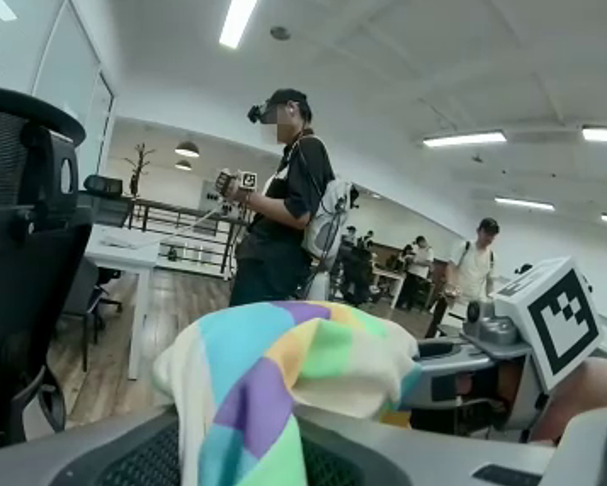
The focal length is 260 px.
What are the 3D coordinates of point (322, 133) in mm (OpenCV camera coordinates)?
(350, -1746, 4168)

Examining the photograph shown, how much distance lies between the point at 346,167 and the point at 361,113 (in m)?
0.954

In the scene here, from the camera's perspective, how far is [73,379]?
2.826ft

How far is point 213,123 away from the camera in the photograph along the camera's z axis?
333.7 centimetres

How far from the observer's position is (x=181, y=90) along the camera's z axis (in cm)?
302.8

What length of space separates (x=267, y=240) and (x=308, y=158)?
0.372m

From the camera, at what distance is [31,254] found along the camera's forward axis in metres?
0.251

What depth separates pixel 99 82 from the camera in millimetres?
1938

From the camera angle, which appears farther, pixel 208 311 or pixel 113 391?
pixel 208 311

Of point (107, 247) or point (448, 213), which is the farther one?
point (448, 213)

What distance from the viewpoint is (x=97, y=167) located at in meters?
2.504

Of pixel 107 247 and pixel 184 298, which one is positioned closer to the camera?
pixel 107 247

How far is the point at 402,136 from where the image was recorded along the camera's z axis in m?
4.785

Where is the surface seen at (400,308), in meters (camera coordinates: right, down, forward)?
(2.000, 1.266, 5.261)

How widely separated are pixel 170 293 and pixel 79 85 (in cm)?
225.6

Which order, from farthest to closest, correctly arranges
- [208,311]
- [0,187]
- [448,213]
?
[448,213] → [208,311] → [0,187]

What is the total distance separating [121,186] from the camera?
1727 mm

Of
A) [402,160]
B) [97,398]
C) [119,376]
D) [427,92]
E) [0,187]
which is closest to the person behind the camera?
[0,187]

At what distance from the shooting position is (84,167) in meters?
2.047

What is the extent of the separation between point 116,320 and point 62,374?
0.778 meters

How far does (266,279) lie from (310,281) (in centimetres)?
19.8

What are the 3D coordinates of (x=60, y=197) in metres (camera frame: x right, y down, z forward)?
(-0.303, -0.072, 0.235)

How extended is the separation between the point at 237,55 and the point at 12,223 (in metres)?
4.047
